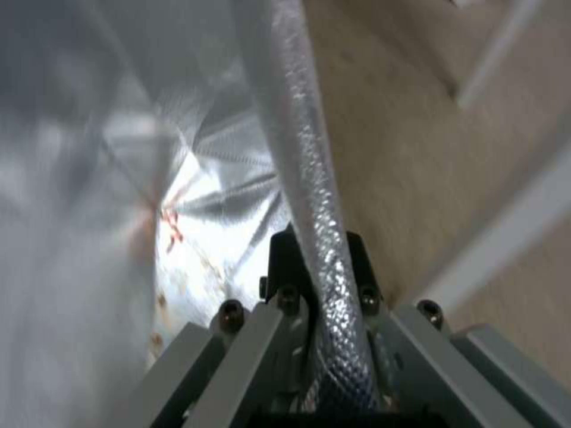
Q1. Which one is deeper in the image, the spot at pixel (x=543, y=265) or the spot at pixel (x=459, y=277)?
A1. spot at pixel (x=543, y=265)

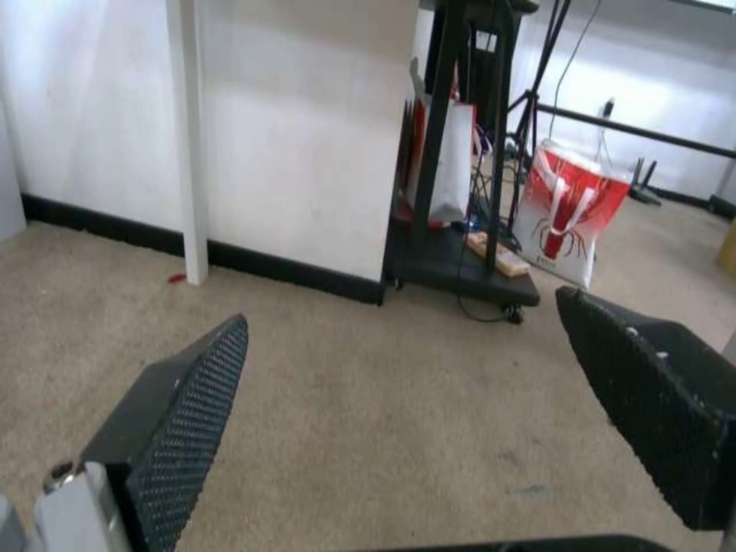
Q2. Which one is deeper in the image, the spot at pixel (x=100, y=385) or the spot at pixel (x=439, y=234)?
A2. spot at pixel (x=439, y=234)

